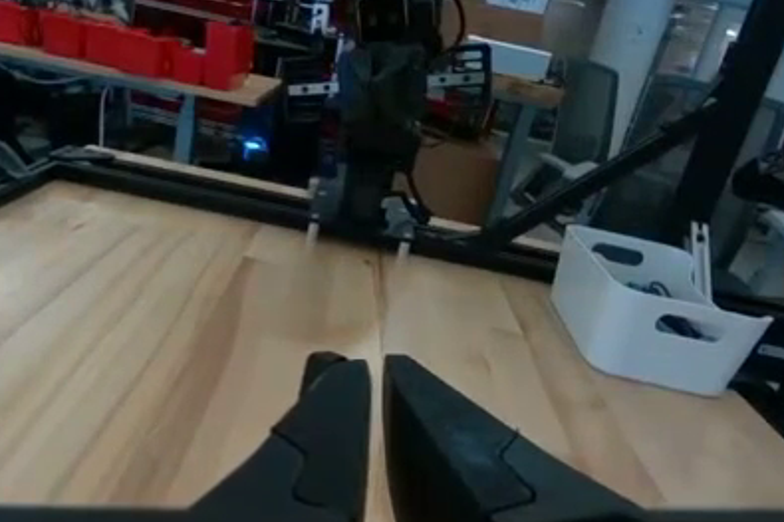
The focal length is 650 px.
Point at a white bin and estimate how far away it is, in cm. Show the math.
Pixel: (614, 314)
Opposite edges: (554, 288), (756, 339)
Span in pixels = √((756 − 554)² + (339 − 288)²) = 208 px
Physical span ≈ 18.8 cm
Distance from the camera = focal length × physical span ÷ span in pixels = 650 × 18.8 ÷ 208 = 58.8 cm
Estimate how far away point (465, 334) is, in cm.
58.6
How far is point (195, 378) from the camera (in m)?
0.43
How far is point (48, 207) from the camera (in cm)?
67.3
